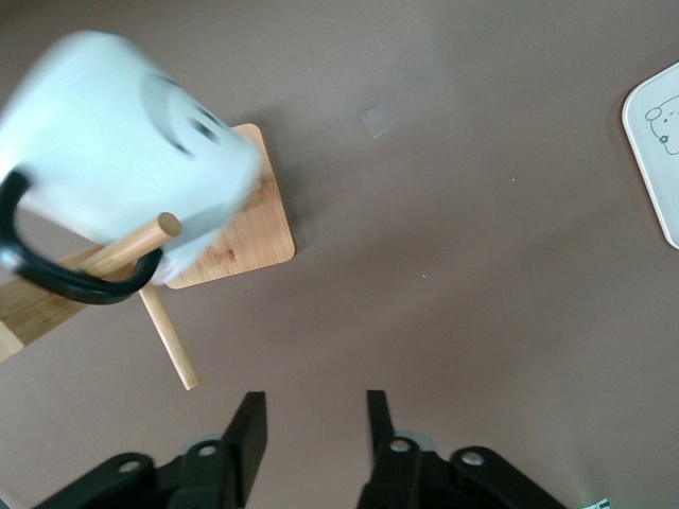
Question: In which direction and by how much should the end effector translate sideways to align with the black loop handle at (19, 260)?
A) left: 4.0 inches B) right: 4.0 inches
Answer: A)

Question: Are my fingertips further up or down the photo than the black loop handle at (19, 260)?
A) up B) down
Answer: B)

